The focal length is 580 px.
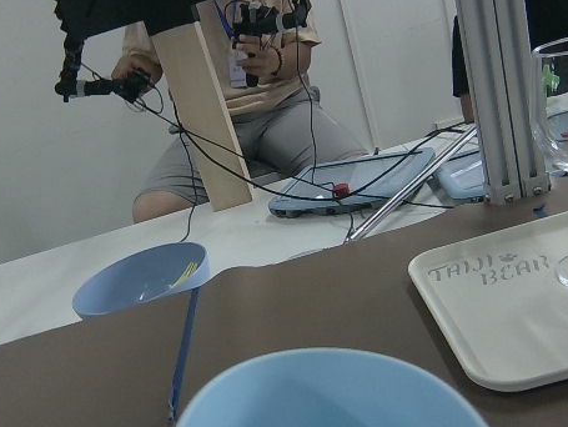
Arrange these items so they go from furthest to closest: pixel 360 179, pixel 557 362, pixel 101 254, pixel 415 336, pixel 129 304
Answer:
pixel 101 254, pixel 360 179, pixel 129 304, pixel 415 336, pixel 557 362

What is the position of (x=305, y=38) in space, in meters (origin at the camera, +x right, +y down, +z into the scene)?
(0.060, -0.497, 1.650)

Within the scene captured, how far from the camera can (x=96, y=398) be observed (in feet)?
1.792

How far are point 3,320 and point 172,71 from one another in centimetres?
58.8

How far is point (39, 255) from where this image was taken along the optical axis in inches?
54.79

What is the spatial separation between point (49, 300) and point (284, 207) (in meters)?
0.482

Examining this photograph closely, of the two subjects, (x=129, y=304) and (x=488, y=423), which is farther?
(x=129, y=304)

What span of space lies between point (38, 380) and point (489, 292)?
0.466 m

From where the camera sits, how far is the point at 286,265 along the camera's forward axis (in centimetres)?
69.1

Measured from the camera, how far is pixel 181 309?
0.667 m

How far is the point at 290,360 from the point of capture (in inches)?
7.80

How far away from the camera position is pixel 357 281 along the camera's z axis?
0.607 metres

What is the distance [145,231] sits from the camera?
132.5cm

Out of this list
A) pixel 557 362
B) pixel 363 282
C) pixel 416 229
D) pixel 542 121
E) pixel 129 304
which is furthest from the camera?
pixel 129 304

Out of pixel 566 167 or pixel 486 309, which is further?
pixel 486 309

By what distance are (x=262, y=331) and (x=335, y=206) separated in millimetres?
510

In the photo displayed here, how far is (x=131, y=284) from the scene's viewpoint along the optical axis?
882mm

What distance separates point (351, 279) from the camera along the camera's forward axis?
0.617 metres

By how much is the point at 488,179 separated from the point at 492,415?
34.1cm

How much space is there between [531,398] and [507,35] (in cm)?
38.3

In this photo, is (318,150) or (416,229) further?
(318,150)

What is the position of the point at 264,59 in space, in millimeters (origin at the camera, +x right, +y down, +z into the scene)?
(-51, -392, 1482)

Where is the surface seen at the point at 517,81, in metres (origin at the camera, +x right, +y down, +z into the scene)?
(0.249, -0.140, 0.622)
